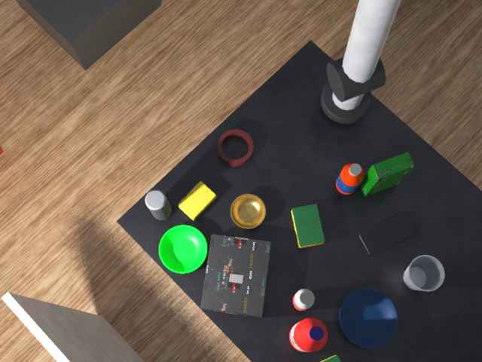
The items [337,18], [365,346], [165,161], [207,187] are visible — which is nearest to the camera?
[365,346]

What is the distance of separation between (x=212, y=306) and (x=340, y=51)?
159.5 centimetres

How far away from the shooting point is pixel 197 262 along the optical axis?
166.2 cm

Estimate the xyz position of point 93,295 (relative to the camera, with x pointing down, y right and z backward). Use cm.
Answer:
(45.9, -59.5, -254.2)

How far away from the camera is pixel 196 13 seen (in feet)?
9.417

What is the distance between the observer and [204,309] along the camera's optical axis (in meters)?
1.636

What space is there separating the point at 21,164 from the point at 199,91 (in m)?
0.822

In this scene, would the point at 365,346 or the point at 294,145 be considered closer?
the point at 365,346

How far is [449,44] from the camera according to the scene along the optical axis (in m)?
2.822

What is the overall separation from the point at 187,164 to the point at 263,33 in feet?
4.191

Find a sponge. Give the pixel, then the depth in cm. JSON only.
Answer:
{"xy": [197, 200], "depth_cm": 169.2}

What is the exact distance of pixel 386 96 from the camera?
108.59 inches

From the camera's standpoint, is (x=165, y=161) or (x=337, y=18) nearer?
(x=165, y=161)

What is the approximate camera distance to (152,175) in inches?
105.18

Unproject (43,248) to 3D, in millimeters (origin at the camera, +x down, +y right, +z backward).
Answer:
(276, -811, -2593)

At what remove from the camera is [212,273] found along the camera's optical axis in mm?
1619

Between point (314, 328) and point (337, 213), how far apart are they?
44.8cm

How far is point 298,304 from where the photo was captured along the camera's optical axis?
156.8cm

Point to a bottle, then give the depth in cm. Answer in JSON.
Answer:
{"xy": [308, 335], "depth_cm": 137.4}
